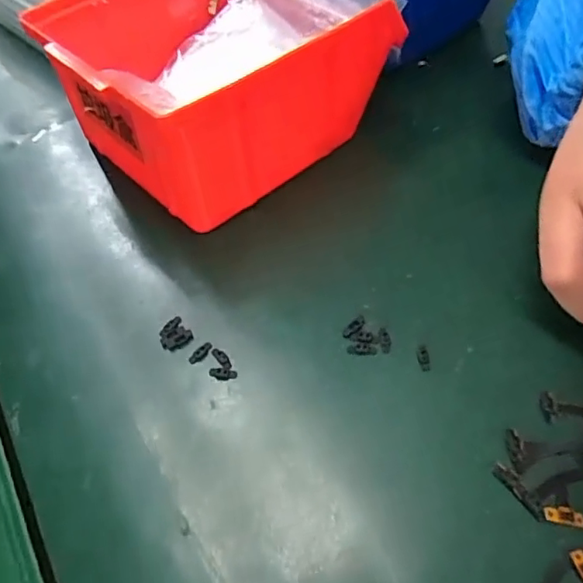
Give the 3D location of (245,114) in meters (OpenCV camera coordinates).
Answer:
(-0.018, -0.068, 0.214)

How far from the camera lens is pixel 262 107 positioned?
0.712ft

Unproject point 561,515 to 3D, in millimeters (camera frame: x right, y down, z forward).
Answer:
(79, 66, 166)

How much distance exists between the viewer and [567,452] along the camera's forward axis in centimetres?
17.9

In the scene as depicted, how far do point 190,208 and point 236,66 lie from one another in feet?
0.374

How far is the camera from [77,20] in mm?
267

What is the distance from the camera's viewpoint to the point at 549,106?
24.2 centimetres

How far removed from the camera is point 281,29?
0.293 metres

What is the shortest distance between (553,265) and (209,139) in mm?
131

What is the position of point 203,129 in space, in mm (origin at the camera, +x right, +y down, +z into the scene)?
(-33, -61, 208)

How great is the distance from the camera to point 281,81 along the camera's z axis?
0.216m

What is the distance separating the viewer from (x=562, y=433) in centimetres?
18.3

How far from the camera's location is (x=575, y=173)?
193 mm

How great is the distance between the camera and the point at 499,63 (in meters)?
0.312

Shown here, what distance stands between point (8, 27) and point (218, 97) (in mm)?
282
